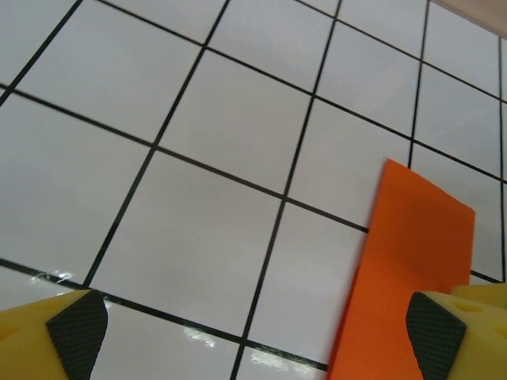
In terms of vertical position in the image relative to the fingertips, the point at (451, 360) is further down.
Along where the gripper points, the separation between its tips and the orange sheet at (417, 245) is 13.3 cm.
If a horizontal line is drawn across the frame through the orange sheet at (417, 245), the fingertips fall below it.
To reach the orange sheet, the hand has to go right.
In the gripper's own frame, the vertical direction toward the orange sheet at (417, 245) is down.
